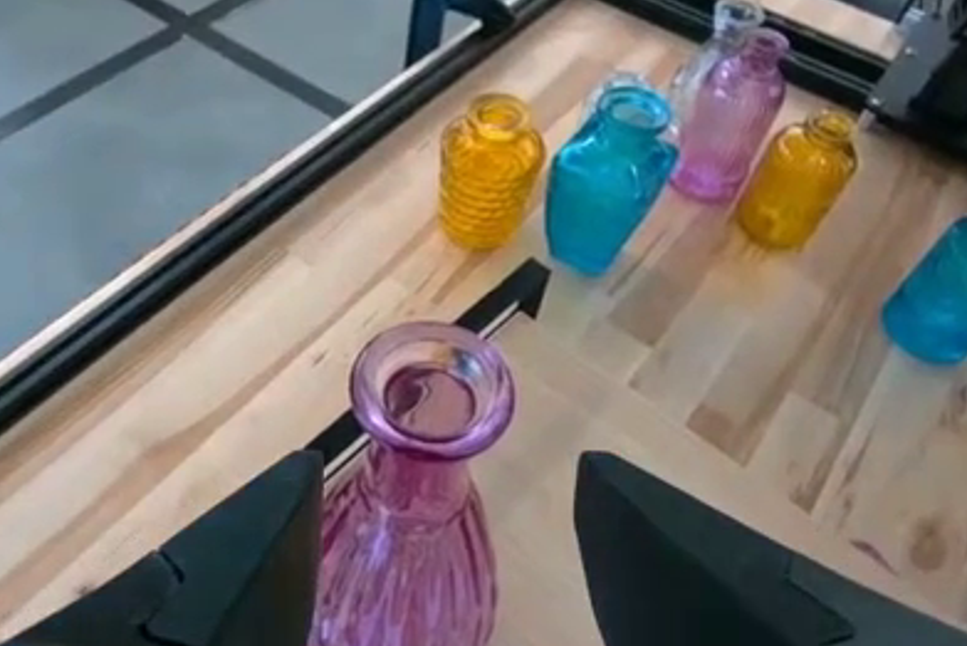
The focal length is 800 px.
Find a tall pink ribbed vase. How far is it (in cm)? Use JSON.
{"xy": [409, 592], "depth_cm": 21.2}
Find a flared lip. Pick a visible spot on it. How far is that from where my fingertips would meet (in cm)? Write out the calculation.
Where the fingertips would meet: at (462, 488), depth ≈ 11.0 cm
Flared lip: at (463, 444), depth ≈ 16.6 cm
Ahead = object depth - fingertip depth = 16.6 - 11.0 = 5.6 cm
Right of the fingertips ≈ 0.5 cm
Down from the fingertips ≈ 0.1 cm
Total distance = √(ahead² + right² + down²) = √(5.6² + 0.5² + 0.1²) = 5.6 cm
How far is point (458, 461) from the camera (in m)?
0.169
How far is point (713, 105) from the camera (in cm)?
60.3
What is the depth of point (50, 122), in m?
1.977
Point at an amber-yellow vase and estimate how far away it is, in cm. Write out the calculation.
Location: (490, 169)
Opposite edges: (492, 95), (492, 246)
Span in the image = 246 - 95 = 151 px
True span ≈ 10.7 cm
Distance from the camera = focal length · true span / span in the image = 800 · 10.7 / 151 = 56.7 cm
